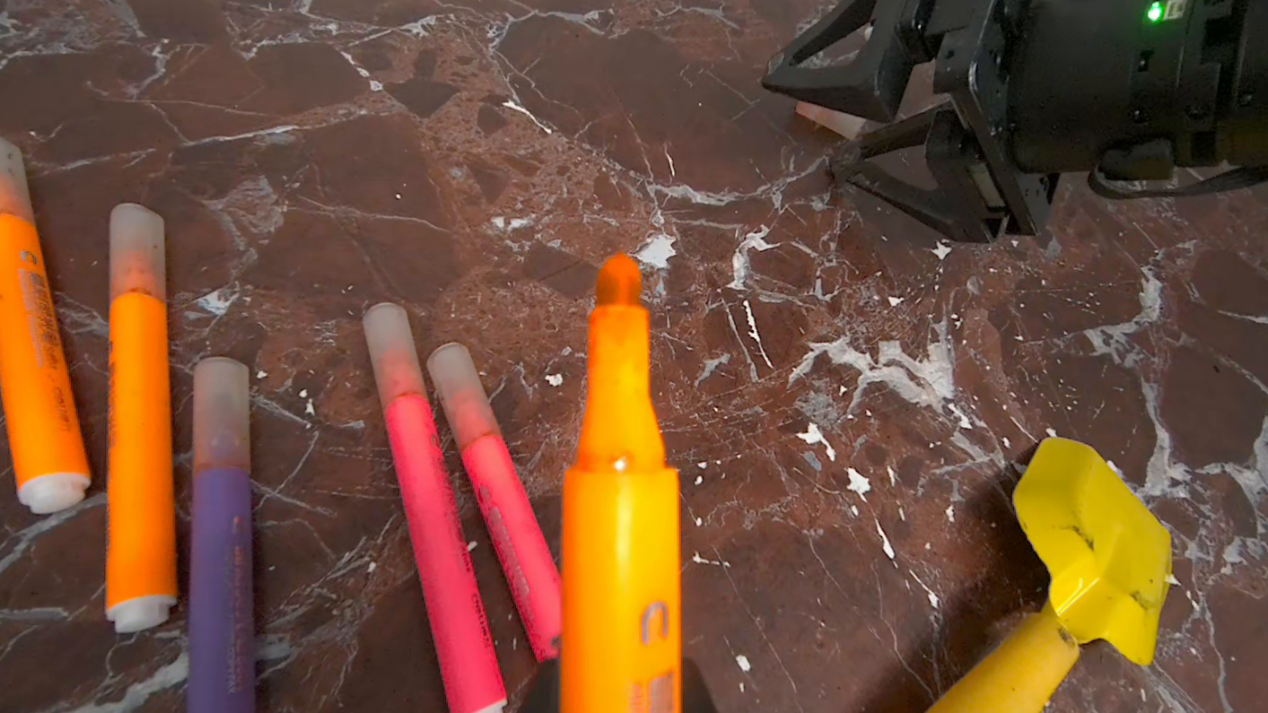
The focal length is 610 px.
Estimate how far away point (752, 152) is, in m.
0.317
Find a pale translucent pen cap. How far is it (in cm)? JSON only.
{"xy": [220, 374], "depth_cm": 19.5}
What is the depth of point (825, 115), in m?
0.334
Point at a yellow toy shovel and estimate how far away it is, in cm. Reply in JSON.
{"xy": [1099, 539], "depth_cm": 22.4}
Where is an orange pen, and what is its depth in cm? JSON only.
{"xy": [620, 670], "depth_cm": 6.6}
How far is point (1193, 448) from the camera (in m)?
0.293
